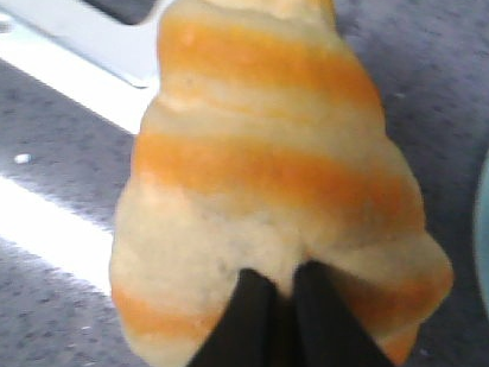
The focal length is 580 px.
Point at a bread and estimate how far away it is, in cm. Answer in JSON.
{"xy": [267, 168], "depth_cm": 11.3}
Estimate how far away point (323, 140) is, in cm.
11.7
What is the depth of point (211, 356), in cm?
8.1
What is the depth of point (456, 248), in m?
0.29
